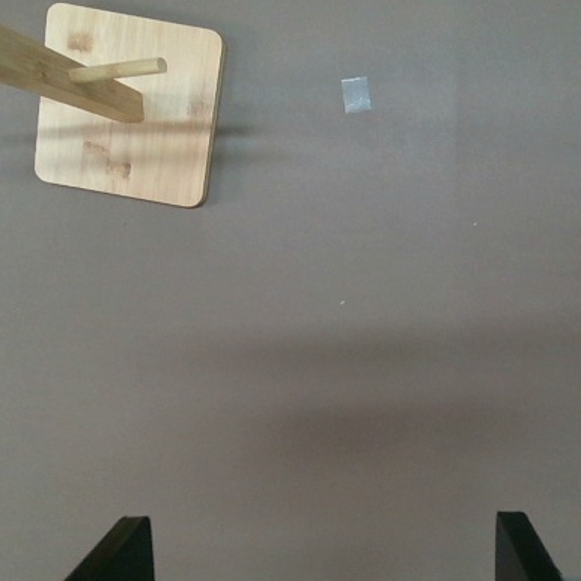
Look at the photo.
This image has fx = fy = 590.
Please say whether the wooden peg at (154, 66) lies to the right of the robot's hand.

no

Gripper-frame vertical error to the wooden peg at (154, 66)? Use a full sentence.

The up/down offset of the wooden peg at (154, 66) from the tool axis, in the end effector's frame, is 20.1 centimetres up.

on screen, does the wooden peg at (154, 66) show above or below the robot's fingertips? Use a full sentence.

The wooden peg at (154, 66) appears above the robot's fingertips in the 2D image.

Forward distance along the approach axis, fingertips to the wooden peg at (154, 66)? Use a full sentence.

The fingertips would come level with the wooden peg at (154, 66) after a forward move of 23.6 centimetres.

